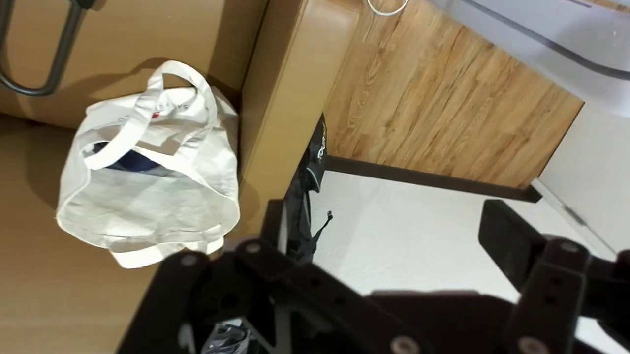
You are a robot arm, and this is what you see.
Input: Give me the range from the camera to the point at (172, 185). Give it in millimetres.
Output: 812 mm.
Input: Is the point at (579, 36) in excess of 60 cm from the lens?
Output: No.
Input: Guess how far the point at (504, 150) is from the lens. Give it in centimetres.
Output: 190.3 cm.
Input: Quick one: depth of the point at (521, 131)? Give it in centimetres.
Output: 184.1 cm.
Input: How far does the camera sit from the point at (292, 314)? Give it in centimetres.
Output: 9.5 cm.
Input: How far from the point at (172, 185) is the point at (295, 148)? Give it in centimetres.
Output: 31.9 cm.
